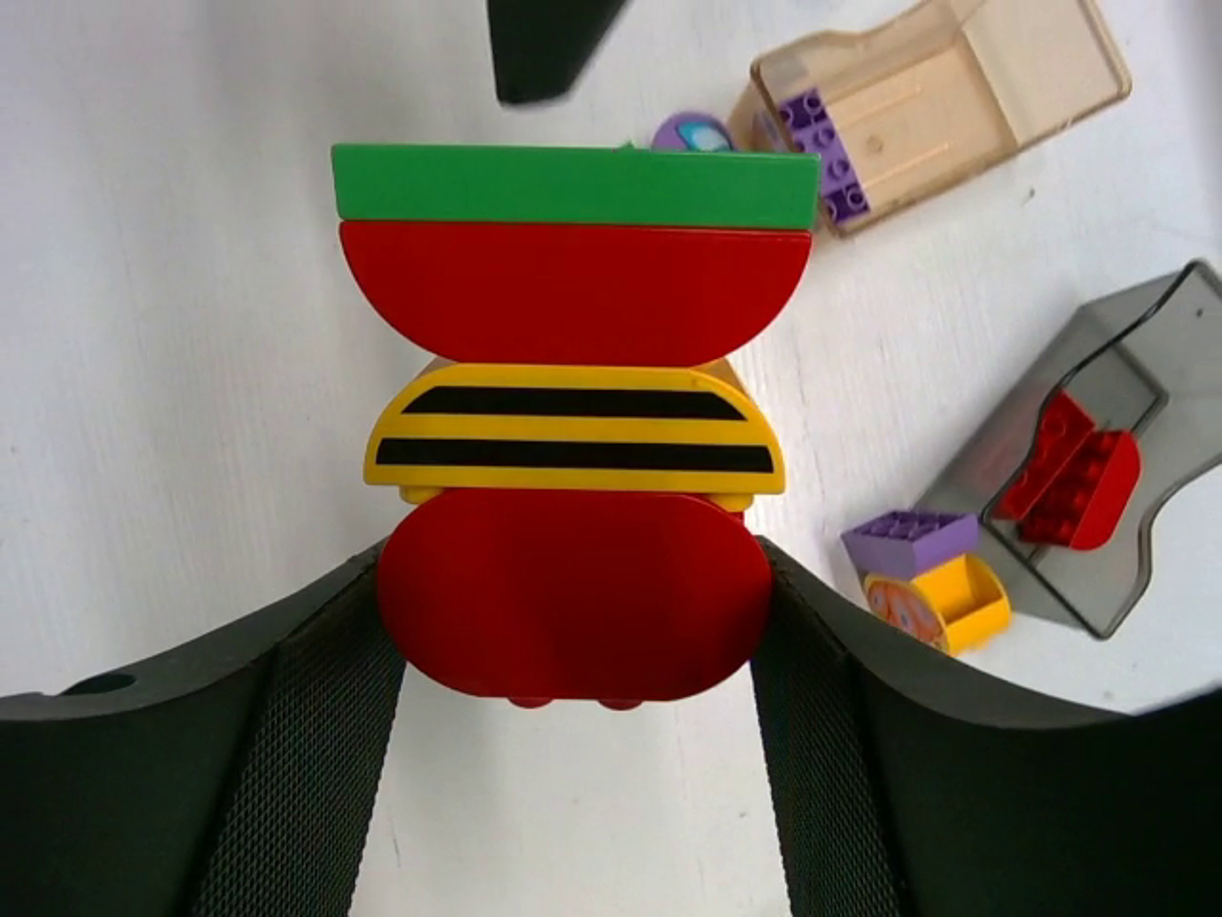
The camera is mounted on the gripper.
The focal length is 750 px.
Q: What depth would a depth sensor at the camera report for the dark grey container near column 1179, row 398?
A: 38 cm
Q: farther from camera: the green plate or the tan container near column 936, row 92?
A: the tan container
Q: Sanity check: how long is the green plate really?
A: 6 cm
